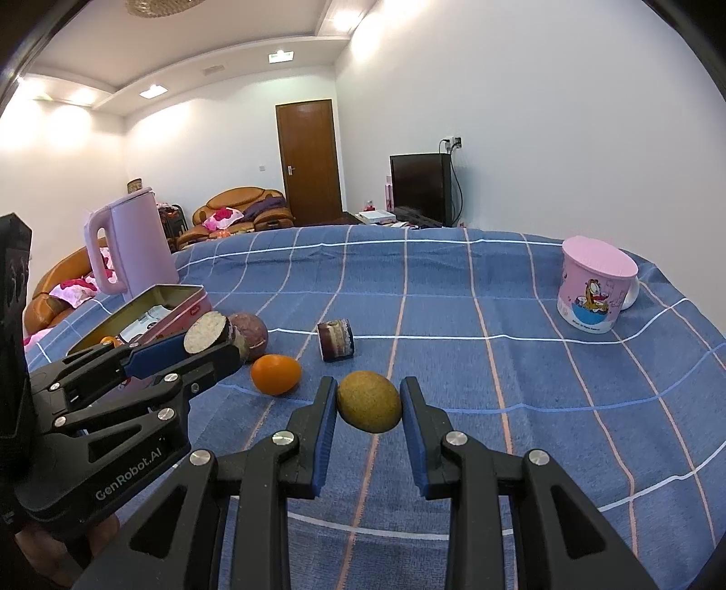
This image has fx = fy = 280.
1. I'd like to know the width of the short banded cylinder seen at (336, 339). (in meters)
Probably around 0.028 m.
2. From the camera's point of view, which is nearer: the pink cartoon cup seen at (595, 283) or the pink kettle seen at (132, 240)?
Closer: the pink cartoon cup
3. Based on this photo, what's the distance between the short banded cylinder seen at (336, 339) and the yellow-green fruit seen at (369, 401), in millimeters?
It comes to 136 mm.
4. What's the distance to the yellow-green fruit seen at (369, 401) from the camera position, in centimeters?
Around 10.4 cm.
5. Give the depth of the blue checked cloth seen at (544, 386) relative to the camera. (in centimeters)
The depth is 18.9 cm.
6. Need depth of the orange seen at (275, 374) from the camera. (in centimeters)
About 20.1 cm.
